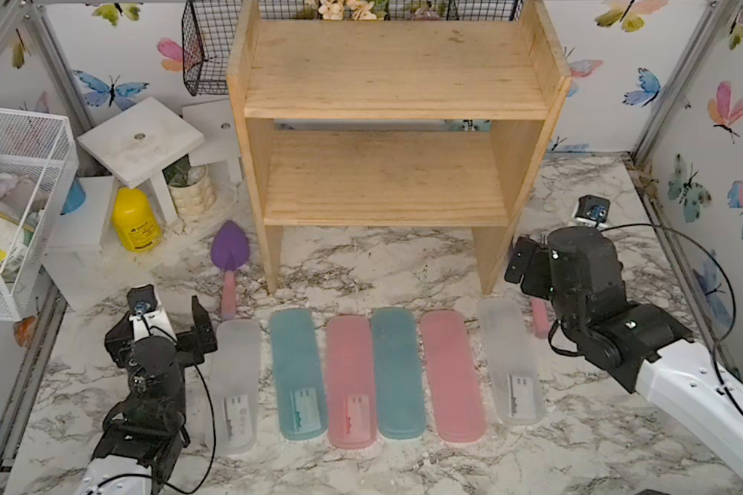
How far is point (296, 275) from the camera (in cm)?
105.1
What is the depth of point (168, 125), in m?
0.97
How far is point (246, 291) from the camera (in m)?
1.02
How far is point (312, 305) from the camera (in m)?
1.01
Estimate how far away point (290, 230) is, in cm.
111.4
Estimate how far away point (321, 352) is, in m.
0.95
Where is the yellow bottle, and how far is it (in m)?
(135, 221), 0.994 m
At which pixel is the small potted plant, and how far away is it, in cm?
(191, 187), 106.7 cm
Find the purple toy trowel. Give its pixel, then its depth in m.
(231, 249), 1.088 m
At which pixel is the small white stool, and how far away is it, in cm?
(138, 145), 94.2 cm
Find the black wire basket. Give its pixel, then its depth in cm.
(206, 25), 98.6 cm
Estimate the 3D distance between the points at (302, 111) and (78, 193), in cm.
46.4
